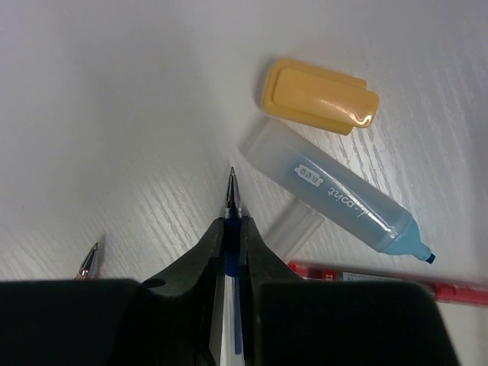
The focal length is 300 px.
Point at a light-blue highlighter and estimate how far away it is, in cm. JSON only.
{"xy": [343, 202], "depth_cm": 13.3}
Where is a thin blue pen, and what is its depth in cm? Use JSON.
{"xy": [232, 200], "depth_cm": 14.4}
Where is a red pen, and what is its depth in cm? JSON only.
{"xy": [461, 294], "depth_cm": 14.9}
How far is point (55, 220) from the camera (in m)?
0.157
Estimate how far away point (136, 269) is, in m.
0.162
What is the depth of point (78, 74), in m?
0.137
